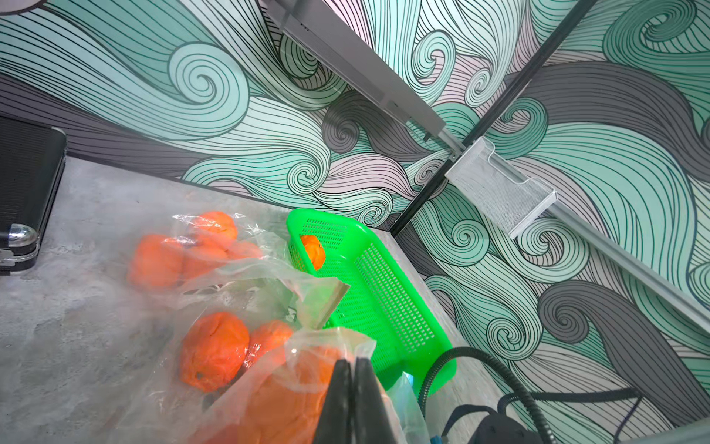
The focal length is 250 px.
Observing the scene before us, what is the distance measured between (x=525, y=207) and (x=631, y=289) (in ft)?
0.897

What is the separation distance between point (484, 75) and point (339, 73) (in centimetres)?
54.4

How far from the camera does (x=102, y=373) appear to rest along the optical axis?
0.252 m

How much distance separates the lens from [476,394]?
0.586 meters

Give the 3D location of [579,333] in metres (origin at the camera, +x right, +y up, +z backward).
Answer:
(0.575, -0.251, -0.622)

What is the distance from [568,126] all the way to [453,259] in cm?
47.5

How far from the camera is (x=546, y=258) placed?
27.04 inches

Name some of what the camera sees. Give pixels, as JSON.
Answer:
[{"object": "film", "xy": [327, 346]}]

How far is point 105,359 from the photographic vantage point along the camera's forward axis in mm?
261

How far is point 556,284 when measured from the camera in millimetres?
666

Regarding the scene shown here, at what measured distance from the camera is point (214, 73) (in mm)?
459

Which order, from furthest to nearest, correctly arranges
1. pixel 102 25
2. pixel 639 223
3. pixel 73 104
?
1. pixel 639 223
2. pixel 73 104
3. pixel 102 25

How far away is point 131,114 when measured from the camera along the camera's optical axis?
44.1 cm

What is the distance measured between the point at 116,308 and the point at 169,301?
0.053 metres

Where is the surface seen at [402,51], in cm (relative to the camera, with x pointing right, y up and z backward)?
(11.8, 37.6, -57.1)

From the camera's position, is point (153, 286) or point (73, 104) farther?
point (73, 104)

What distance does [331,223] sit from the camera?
0.573 meters

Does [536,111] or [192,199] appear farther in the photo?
[536,111]
